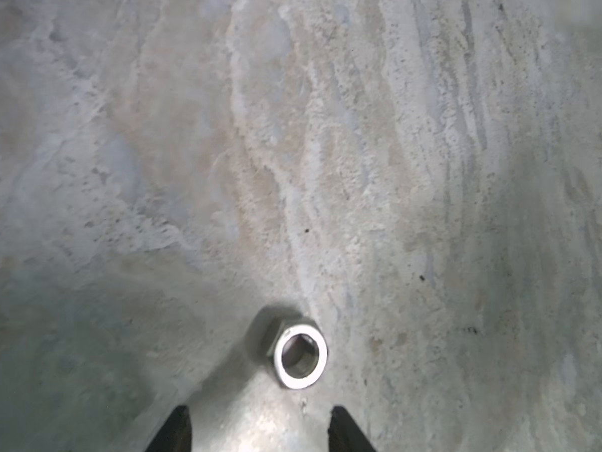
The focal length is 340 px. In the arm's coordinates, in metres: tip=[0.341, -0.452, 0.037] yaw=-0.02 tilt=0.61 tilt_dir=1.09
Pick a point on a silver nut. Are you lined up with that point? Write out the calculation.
Silver nut: at (297, 352)
Going straight down, the gripper lands at: (235, 388)
Gap right in the picture ≈ 0.023 m
Gap up in the picture ≈ 0.010 m
Picture right, in the arm's axes = (cos(yaw), sin(yaw)) = (cos(-0.02), sin(-0.02)) = (1.000, -0.020)
Picture up, in the arm's axes = (-sin(yaw), cos(yaw)) = (0.020, 1.000)
Move = gap right * picture right + gap up * picture up = 0.023 * (1.000, -0.020) + 0.010 * (0.020, 1.000) = (0.023, 0.010) m
Target = tip + move = (0.341, -0.452) + (0.023, 0.010) = (0.364, -0.442) m
Distance to move = sqrt(0.023^2 + 0.010^2) = 0.025 m
Lined up (within 0.02 m)? 0.025 >= 0.02, so no
